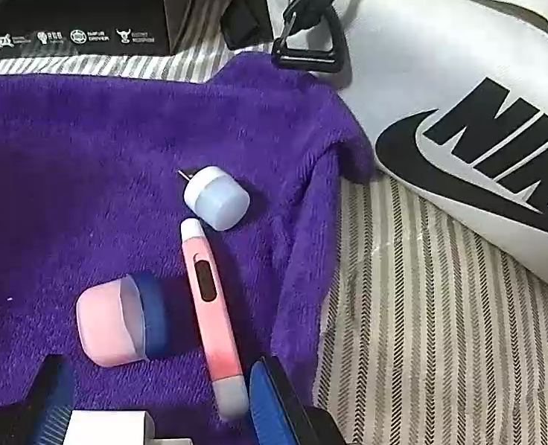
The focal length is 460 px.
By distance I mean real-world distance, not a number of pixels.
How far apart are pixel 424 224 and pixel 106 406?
0.18 metres

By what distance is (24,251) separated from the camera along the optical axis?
197 millimetres

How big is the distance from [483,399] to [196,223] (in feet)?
0.50

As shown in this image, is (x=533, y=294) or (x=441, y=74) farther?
(x=533, y=294)

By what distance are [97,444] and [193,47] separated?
0.27 meters

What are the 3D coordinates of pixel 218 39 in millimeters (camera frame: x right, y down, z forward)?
(-36, -136, 319)

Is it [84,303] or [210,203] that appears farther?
[210,203]

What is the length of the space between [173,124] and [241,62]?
50 mm

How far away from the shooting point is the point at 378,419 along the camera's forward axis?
0.17 meters

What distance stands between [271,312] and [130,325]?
2.35 inches

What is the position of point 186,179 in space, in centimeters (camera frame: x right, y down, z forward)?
(-4.3, -2.1, 22.5)

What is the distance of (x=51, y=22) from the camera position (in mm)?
272

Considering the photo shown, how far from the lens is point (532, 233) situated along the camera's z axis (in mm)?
190

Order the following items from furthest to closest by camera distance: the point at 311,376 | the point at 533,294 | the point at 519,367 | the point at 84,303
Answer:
1. the point at 533,294
2. the point at 519,367
3. the point at 84,303
4. the point at 311,376

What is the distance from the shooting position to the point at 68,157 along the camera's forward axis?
0.23 meters

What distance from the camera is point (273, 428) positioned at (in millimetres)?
95

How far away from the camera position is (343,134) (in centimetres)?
20.1

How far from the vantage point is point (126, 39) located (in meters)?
0.29

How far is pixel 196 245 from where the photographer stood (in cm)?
19.0

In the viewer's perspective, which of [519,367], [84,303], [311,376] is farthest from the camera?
[519,367]

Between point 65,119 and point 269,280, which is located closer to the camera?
point 269,280

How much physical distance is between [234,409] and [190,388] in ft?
0.08

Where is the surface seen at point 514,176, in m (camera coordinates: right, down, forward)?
(0.105, -0.020, 0.177)
